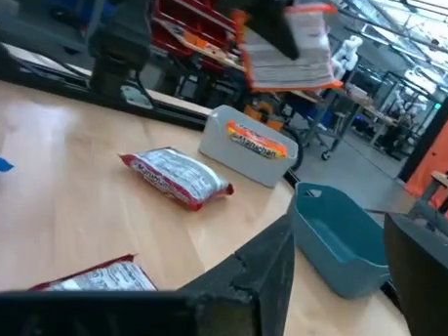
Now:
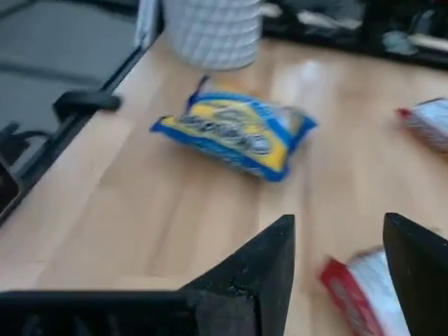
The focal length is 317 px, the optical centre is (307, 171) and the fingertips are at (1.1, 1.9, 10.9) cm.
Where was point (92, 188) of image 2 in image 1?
out of view
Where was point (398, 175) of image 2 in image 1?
[114, 214]
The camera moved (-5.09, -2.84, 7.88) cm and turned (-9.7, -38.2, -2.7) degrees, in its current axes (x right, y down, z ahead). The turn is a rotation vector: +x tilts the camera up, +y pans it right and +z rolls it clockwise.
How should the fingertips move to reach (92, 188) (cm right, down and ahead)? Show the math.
Same point in image 1: out of view, so can't triangulate
Depth ≈ 26.3 cm
Right of the camera ≈ -18.1 cm
Down from the camera ≈ 1.4 cm
From the fingertips = (right, down, depth) − fingertips = (-18.1, 1.4, 26.3) − (1.1, 1.9, 10.9) = (-19.2, -0.5, 15.4) cm
Would the fingertips close on that exact spot? no
